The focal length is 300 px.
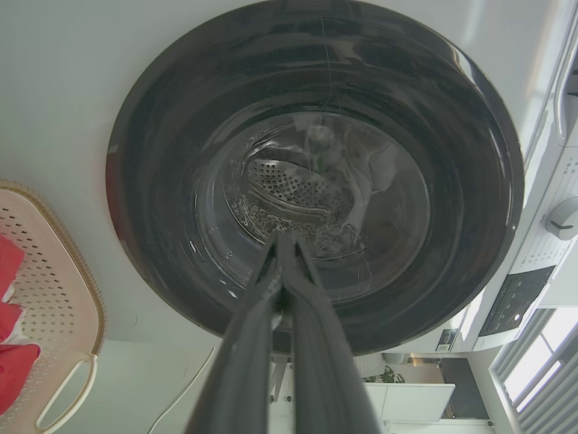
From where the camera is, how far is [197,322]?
0.45 metres

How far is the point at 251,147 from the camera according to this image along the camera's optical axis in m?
0.36

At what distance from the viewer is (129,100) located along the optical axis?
301 millimetres

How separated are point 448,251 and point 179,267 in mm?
354

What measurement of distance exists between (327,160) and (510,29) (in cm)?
20.9

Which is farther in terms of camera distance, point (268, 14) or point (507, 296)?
point (507, 296)

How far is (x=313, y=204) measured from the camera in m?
0.41

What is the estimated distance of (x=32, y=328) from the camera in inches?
15.95

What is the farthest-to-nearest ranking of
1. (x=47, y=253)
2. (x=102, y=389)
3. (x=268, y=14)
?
(x=102, y=389) → (x=47, y=253) → (x=268, y=14)

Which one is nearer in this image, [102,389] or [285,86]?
[285,86]

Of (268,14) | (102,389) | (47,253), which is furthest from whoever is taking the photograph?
(102,389)

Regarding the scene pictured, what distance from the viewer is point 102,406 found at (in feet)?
2.16

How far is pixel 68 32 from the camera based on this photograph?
29.4cm

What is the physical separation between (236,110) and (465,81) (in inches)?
8.77

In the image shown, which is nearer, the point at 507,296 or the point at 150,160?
the point at 150,160

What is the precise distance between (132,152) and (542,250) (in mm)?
561

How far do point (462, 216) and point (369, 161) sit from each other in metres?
0.12

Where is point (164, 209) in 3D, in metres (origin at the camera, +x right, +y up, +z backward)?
(-0.157, 0.009, -0.368)

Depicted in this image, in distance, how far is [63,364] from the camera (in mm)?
411

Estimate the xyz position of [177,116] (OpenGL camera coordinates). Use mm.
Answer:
(-118, 107, -312)

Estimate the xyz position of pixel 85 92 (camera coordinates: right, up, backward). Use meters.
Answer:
(-0.228, 0.140, -0.321)

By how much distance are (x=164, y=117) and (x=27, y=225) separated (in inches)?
9.14

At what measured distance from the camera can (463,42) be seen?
0.896 feet
